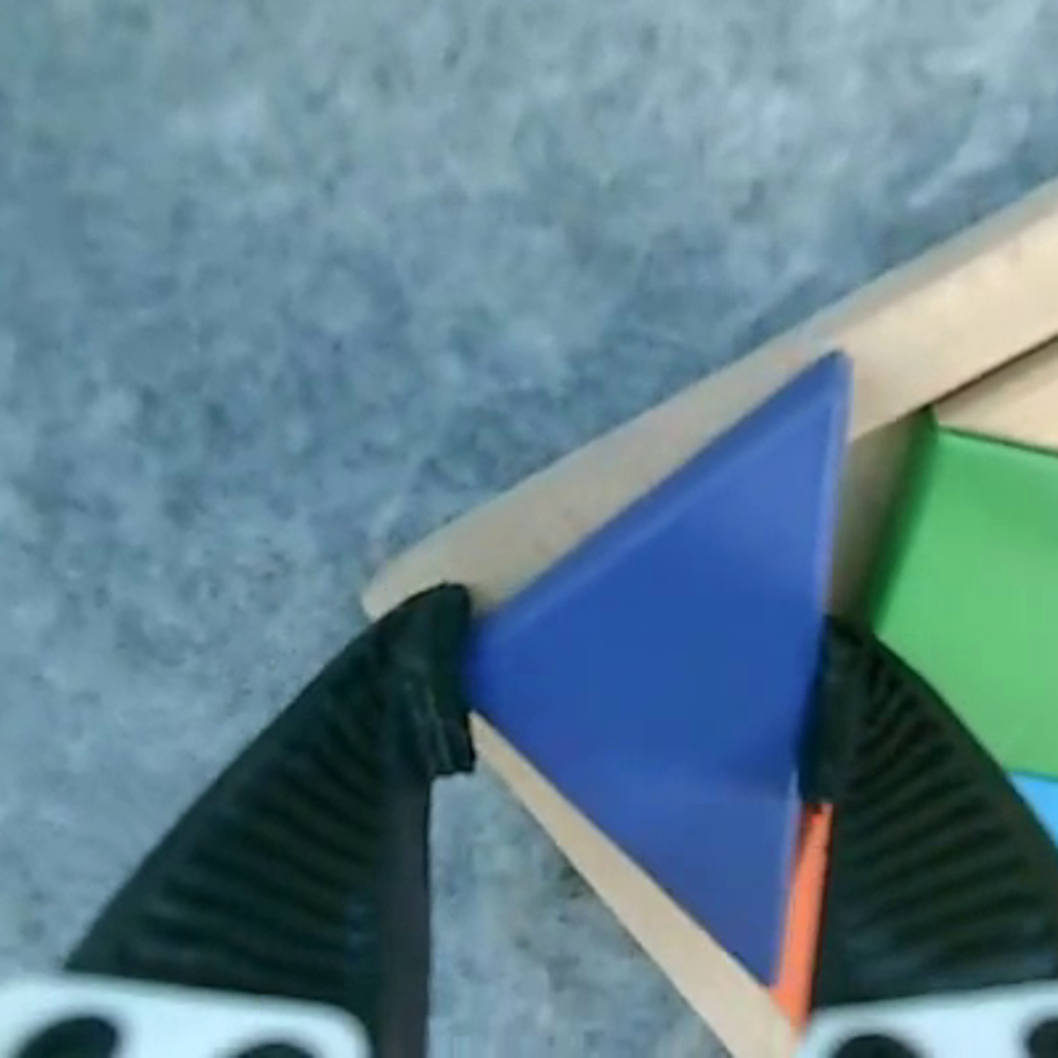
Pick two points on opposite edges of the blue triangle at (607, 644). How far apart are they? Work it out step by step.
Actual size ≈ 3.1 cm
Opposite edges: (479, 627), (815, 672)
Apparent size = √((815 - 479)² + (672 - 627)²) = 339 px
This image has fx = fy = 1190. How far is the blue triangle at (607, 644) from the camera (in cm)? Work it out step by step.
Distance from the camera = focal length · actual size / apparent size = 1190 · 3.1 / 339 = 10.9 cm
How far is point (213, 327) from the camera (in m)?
0.116
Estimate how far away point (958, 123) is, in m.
0.107
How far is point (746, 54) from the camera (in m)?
0.105
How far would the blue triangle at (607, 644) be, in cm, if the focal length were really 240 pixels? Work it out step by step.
Distance from the camera = focal length · actual size / apparent size = 240 · 3.1 / 339 = 2.2 cm
